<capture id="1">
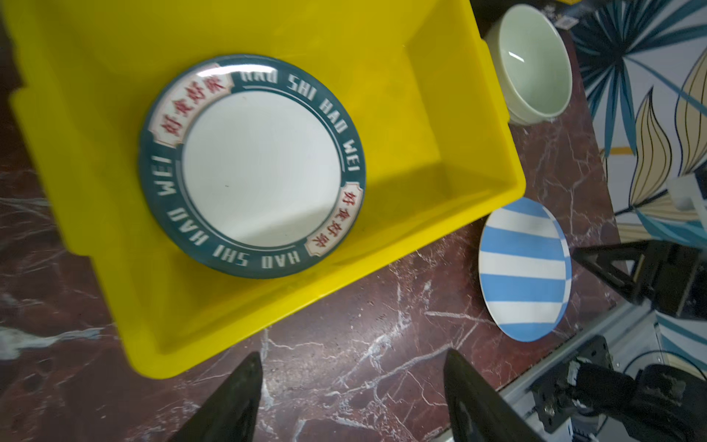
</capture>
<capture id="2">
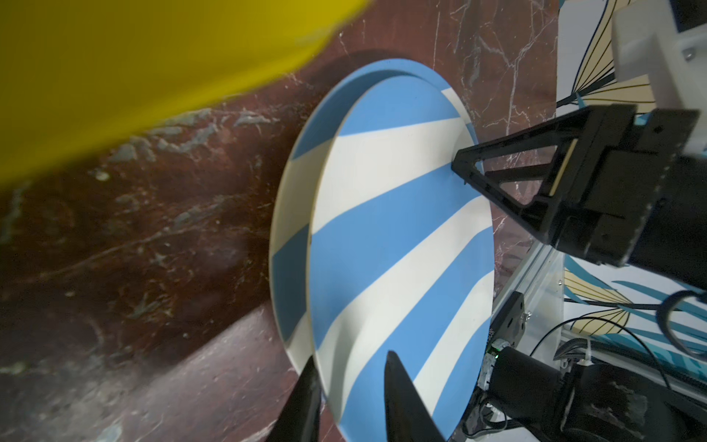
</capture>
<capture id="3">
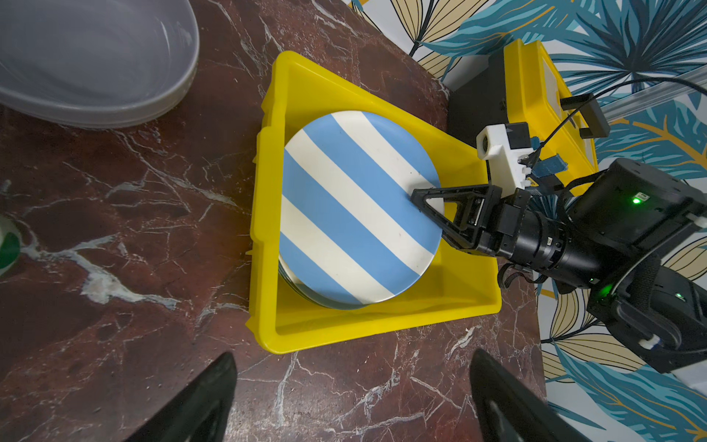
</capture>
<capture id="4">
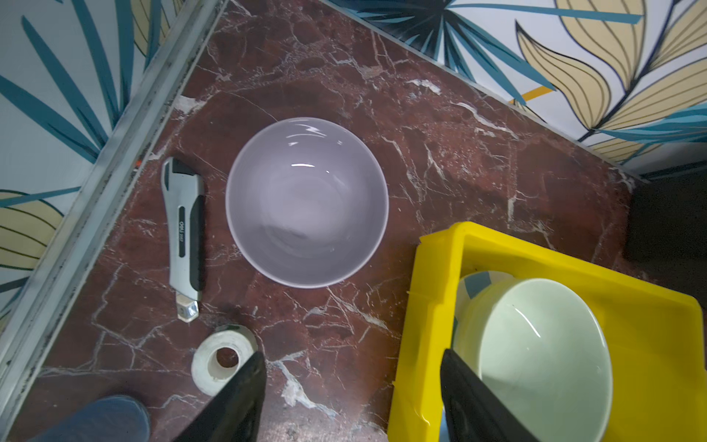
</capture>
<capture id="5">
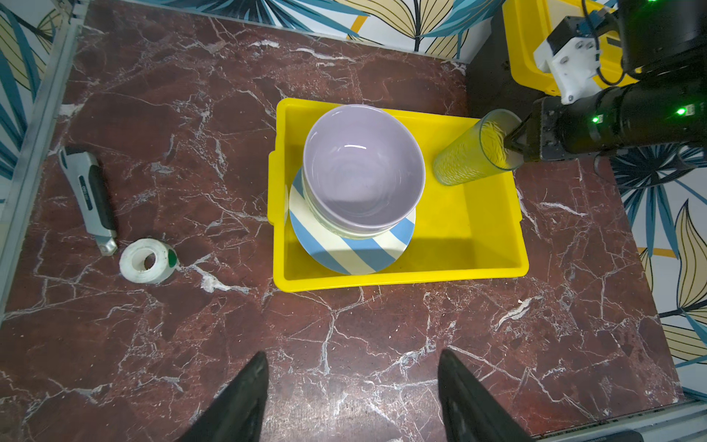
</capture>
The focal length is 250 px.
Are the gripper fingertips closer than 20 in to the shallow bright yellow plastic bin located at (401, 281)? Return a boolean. true
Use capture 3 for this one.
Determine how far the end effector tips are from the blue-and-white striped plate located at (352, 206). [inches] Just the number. 7.8
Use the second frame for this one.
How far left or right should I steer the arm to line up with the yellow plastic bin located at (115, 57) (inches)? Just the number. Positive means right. -2.8
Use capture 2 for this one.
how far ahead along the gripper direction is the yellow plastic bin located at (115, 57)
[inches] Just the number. 1.0
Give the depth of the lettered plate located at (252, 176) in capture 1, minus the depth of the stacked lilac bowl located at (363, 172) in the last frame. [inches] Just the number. -4.9
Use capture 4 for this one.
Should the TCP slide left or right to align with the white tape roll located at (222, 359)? left
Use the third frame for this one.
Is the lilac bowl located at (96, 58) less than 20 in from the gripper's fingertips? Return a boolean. true
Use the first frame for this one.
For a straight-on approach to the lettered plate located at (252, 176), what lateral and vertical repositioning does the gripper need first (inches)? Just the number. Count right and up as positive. (-3.6, 0.7)
